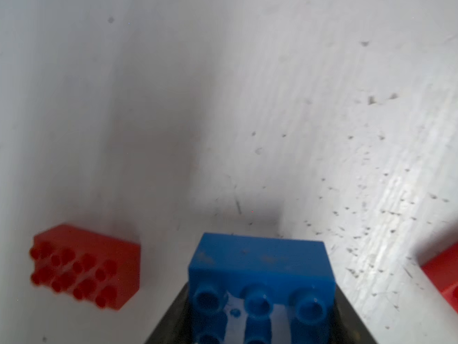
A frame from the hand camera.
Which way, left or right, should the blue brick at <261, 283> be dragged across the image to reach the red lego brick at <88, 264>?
Left

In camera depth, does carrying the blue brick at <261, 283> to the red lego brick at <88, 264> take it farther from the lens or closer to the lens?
Farther

